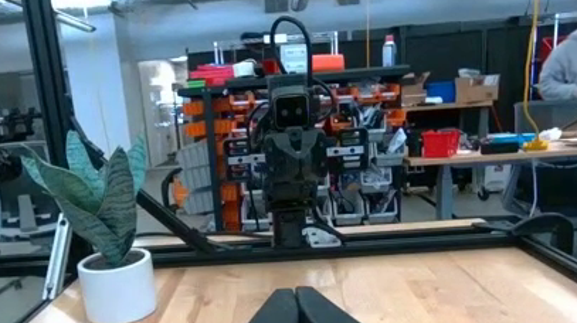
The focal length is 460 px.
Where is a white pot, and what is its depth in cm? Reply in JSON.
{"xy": [118, 289], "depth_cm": 56.7}
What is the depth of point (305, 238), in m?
0.775
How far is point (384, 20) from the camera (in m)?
4.612
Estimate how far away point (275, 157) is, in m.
0.561
